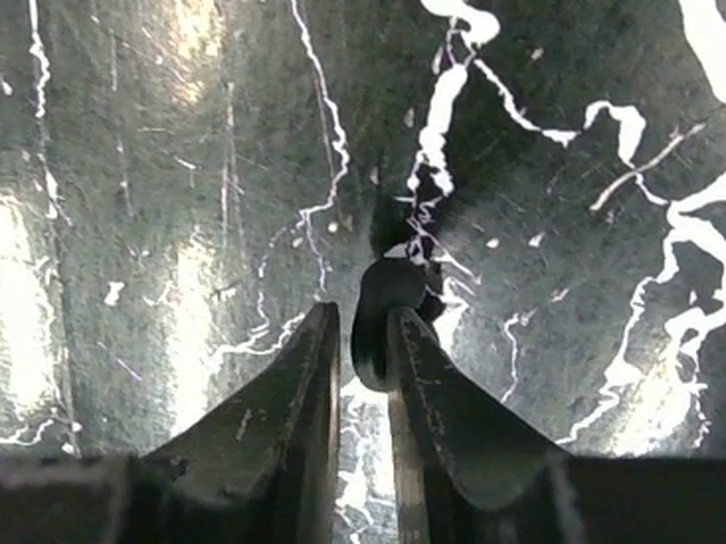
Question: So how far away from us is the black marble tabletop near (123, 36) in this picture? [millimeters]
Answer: 138

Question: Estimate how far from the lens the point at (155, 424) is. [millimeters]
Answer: 207

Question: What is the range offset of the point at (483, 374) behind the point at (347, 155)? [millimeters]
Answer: 29

